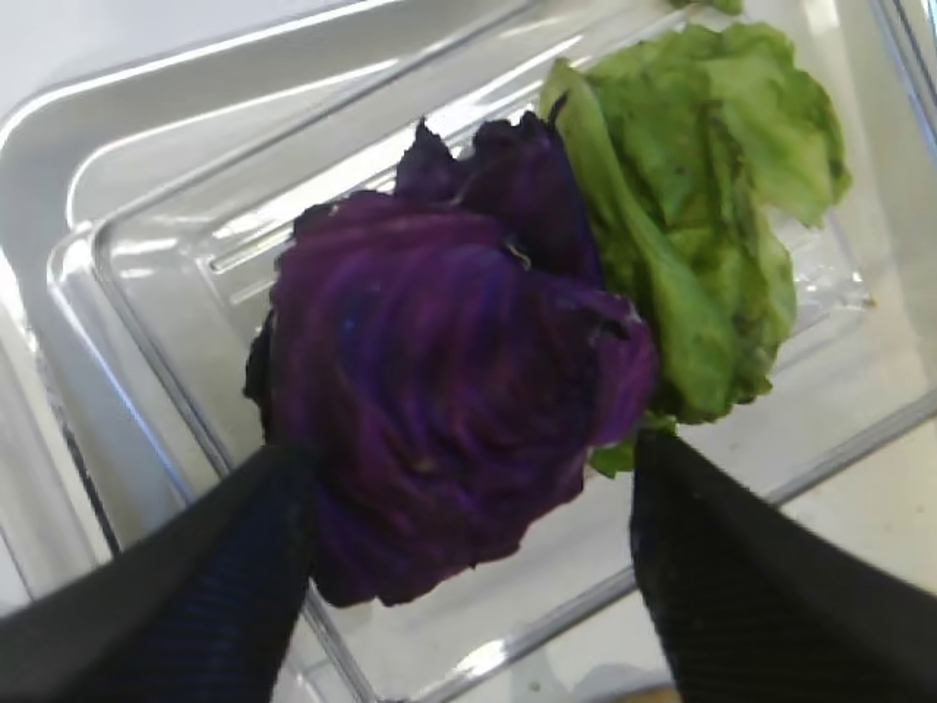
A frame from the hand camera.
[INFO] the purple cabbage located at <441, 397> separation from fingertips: 2 inches.
